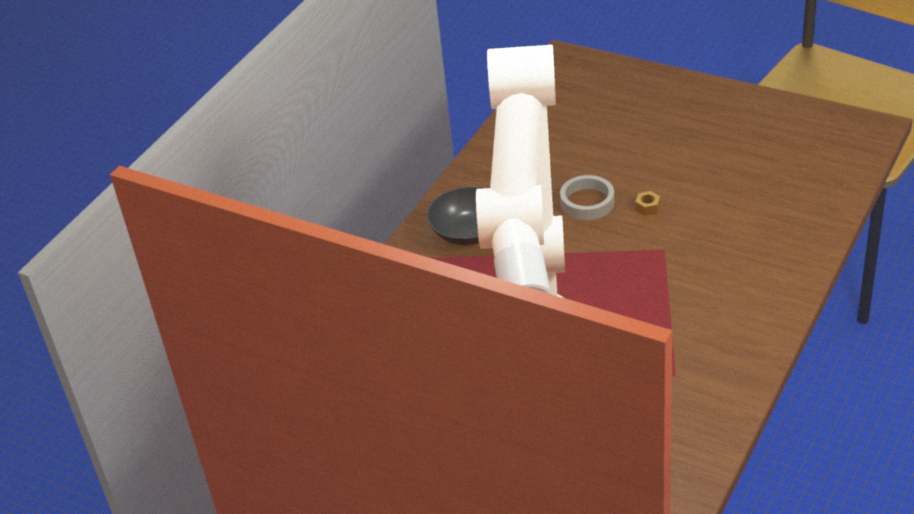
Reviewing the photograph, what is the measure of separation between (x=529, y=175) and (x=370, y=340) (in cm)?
42.6

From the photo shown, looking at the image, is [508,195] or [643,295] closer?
[508,195]

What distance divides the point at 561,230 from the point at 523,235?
0.477 feet

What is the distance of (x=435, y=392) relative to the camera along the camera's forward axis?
5.952 feet

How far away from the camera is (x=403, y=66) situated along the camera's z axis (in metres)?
3.031

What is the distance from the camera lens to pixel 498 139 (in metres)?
2.117

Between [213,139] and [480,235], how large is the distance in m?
0.619

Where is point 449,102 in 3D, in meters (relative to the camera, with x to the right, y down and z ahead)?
(-0.023, -0.468, 4.461)

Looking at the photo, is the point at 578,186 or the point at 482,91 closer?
the point at 578,186

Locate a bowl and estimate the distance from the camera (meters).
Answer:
(455, 215), 2.583 meters

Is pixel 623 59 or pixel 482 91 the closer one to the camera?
pixel 623 59

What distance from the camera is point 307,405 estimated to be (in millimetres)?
1977

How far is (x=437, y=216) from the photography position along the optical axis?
2.563m

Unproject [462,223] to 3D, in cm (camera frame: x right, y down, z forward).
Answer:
(0.9, -5.8, 257.1)

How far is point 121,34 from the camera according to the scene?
491.1cm

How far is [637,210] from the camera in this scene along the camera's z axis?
2559 mm

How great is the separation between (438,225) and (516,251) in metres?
0.513

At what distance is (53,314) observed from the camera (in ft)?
7.360
